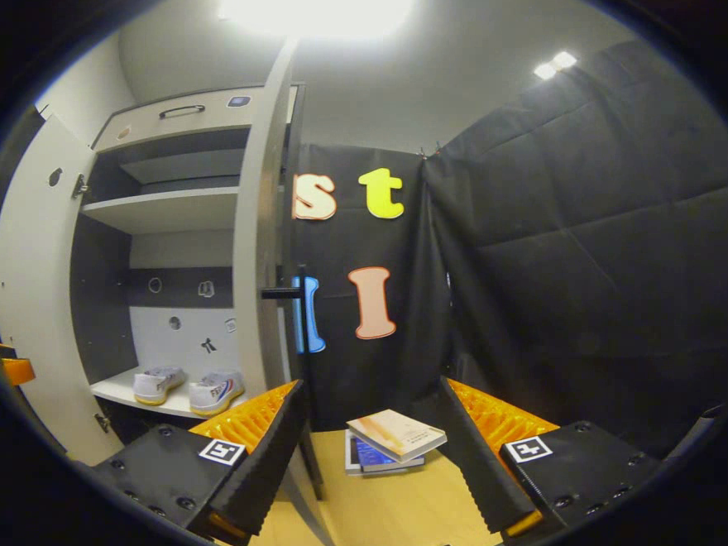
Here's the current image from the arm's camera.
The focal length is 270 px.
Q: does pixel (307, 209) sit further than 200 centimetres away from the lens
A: no
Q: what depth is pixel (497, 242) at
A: 79.5 centimetres
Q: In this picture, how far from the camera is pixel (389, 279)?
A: 109.2 centimetres
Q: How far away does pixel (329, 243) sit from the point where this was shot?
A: 106.1 centimetres
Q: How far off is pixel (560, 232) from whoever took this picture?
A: 56.2 centimetres
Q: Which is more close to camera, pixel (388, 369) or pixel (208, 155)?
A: pixel (208, 155)
